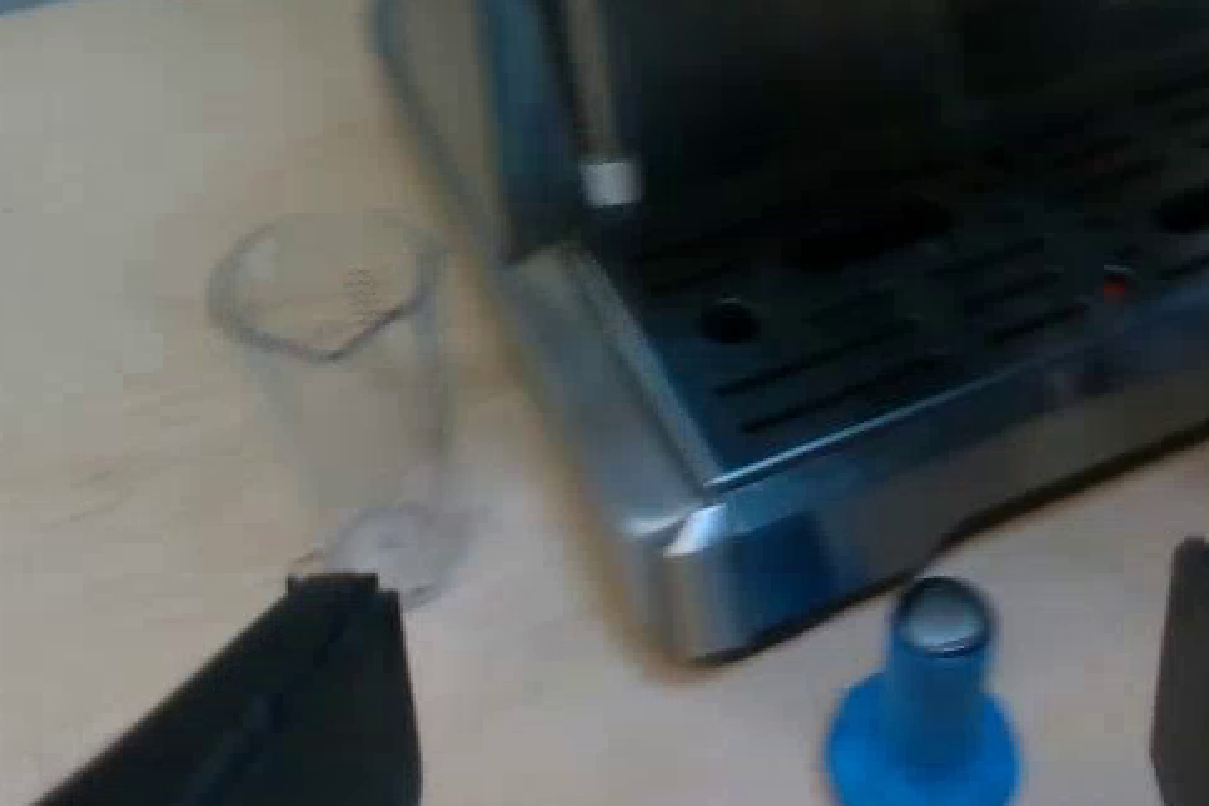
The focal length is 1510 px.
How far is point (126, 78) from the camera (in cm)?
64.4
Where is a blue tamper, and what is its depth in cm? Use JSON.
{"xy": [924, 732], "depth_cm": 36.7}
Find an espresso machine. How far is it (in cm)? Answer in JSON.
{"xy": [924, 68], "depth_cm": 49.8}
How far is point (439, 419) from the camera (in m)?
0.410
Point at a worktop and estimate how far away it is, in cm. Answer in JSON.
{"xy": [73, 193], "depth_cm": 58.7}
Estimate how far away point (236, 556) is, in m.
0.459
